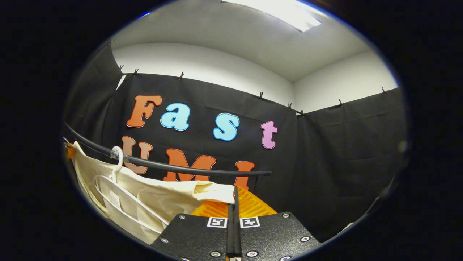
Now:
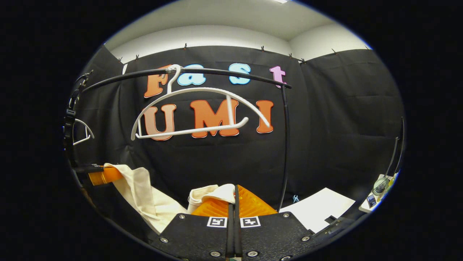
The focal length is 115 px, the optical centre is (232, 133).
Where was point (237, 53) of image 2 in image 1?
[231, 99]
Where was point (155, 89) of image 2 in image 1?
[138, 121]
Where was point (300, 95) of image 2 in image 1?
[287, 155]
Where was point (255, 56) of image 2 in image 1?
[249, 105]
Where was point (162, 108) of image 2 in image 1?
[140, 144]
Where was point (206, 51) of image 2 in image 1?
[199, 89]
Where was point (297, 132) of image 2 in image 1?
[274, 194]
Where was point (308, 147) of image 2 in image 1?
[283, 207]
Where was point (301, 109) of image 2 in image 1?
[284, 170]
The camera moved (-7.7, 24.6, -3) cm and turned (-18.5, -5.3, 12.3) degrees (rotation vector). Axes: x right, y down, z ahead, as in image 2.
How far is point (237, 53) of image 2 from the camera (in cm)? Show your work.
Same point in image 1: (231, 99)
Lens distortion: too large to triangulate
Depth ~ 89.9 cm
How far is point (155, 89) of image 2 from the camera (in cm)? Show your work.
Same point in image 1: (138, 121)
Lens distortion: too large to triangulate
Depth ~ 77.7 cm
